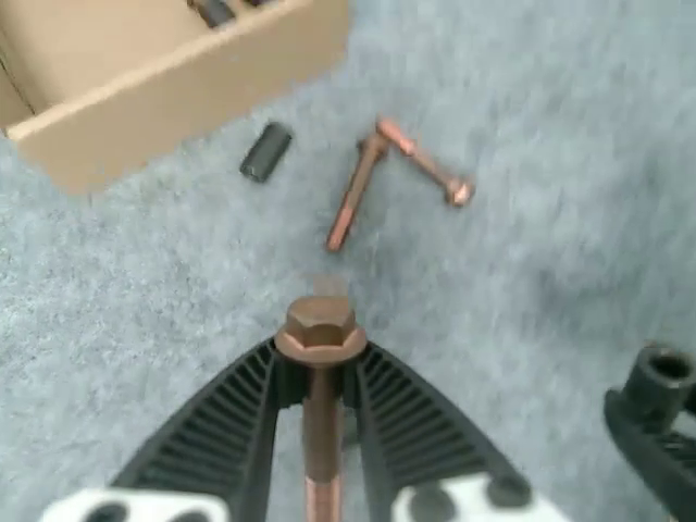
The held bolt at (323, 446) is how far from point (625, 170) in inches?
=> Approx. 11.1 inches
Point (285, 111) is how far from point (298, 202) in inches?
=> Approx. 2.5 inches
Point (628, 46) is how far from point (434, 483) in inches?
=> Approx. 14.3 inches
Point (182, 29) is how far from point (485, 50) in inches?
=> Approx. 7.9 inches
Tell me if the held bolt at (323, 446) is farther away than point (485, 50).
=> No
